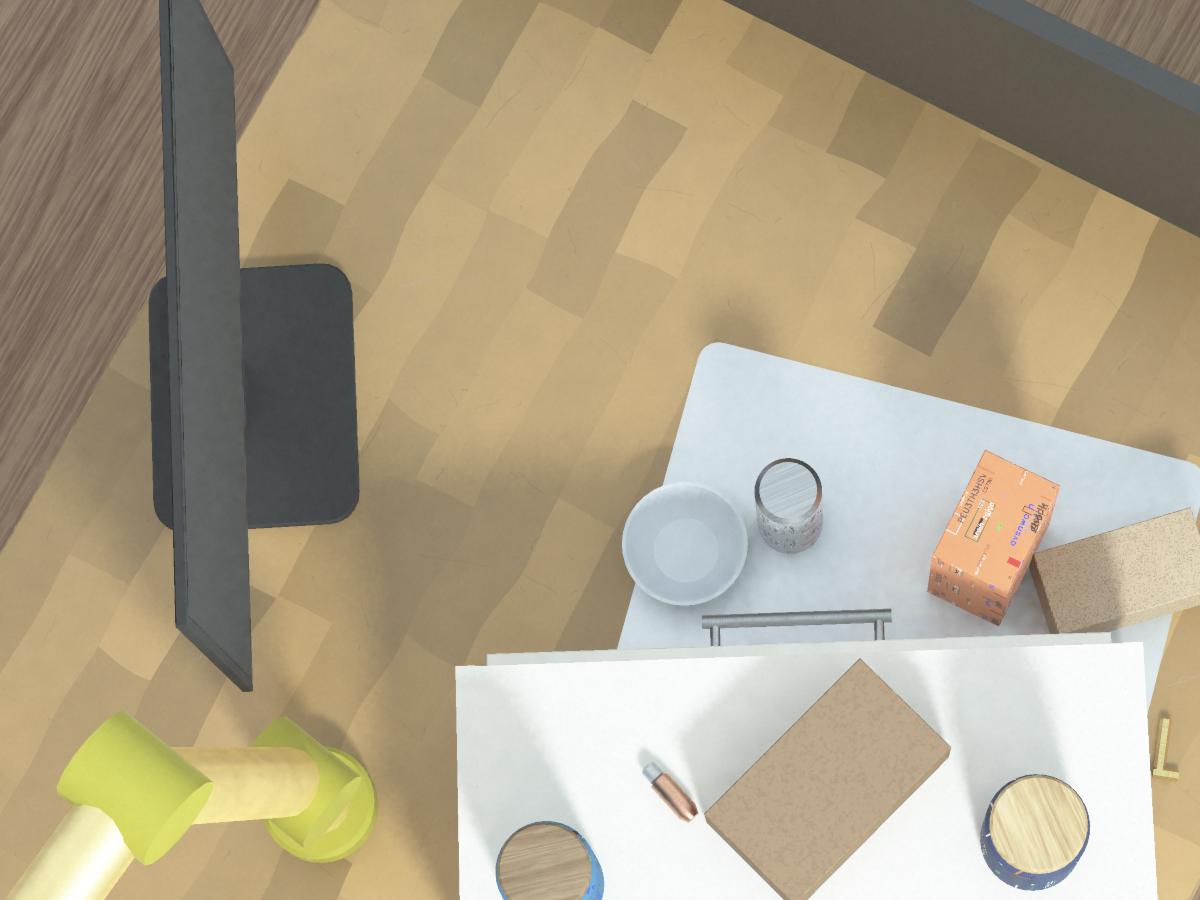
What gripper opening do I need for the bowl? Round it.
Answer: 0.1 m
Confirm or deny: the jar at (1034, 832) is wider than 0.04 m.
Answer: yes
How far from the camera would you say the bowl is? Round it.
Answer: 3.1 m
